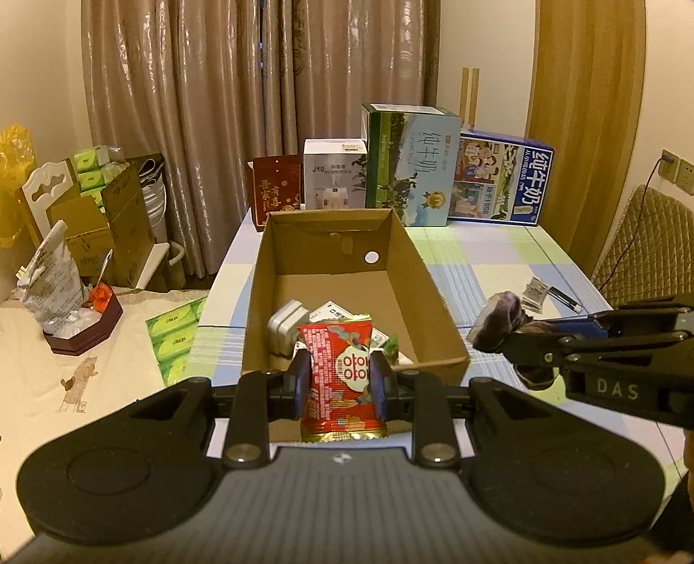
depth to the open cardboard box @ [429, 279] (millimetres)	404
depth to the red snack packet @ [339, 373] (millimetres)	151
depth to the point at [607, 141] (millimetres)	769
depth to the point at [508, 372] (millimetres)	440
depth to the point at [189, 125] (millimetres)	1376
depth to the point at [182, 276] (millimetres)	1653
which farther the point at [562, 264] or the point at [156, 256]	point at [156, 256]
